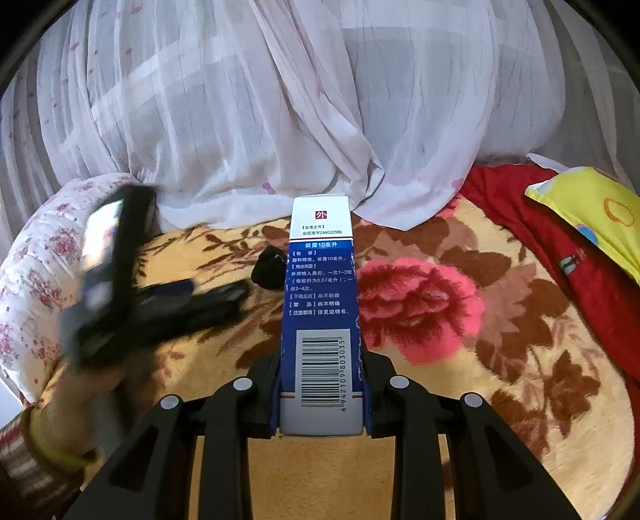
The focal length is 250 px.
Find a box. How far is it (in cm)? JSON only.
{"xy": [321, 362], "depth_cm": 8.6}
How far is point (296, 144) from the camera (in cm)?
42.2
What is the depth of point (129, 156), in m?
0.474
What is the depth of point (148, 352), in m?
0.114
